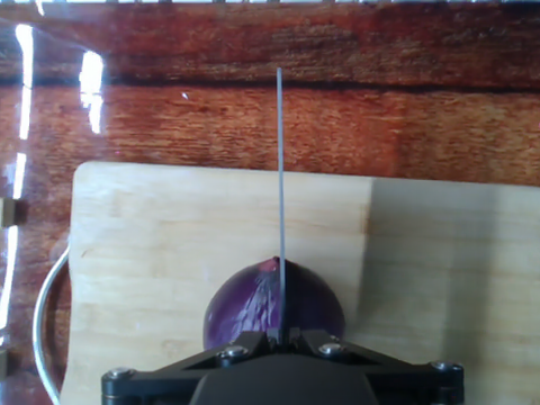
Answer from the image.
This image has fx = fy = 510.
**Please give distance of the surface at x=387, y=290 from the surface at x=158, y=172.
A) 5 inches
B) 7 inches**
B) 7 inches

**From this vantage point, how far off is the surface at x=161, y=320?
A) 14 inches
B) 7 inches**
A) 14 inches

**Let me know the depth of the surface at x=41, y=185.
A) 26 inches
B) 15 inches**
B) 15 inches

**Could you work out the distance between the surface at x=341, y=107 and the surface at x=237, y=44?
A) 2 inches
B) 3 inches**
B) 3 inches

**Quick sanity check: the surface at x=341, y=107 more than 7 inches out from the camera?
A) Yes
B) No**
A) Yes

**Give me the range from the camera to the surface at x=56, y=96.
A) 7 inches
B) 31 inches
C) 15 inches
D) 4 inches**
C) 15 inches

**The surface at x=387, y=290 is how far from the camera?
A) 13 inches
B) 23 inches**
A) 13 inches

